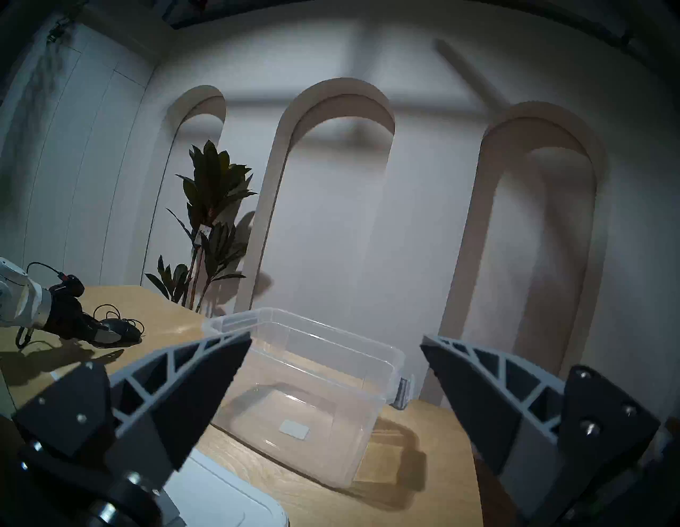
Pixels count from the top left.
The z-distance from the camera to the surface at [253, 474] is 0.3 metres.
From the look of it, the surface at [373, 256] is 1.5 metres from the camera.
The surface at [532, 132] lies at roughly 1.4 metres from the camera.
From the look of it, the surface at [156, 86] is 2.2 metres from the camera.
The surface at [147, 167] sits 2.1 metres from the camera.
From where the picture was taken, the surface at [262, 284] is about 1.9 metres away.
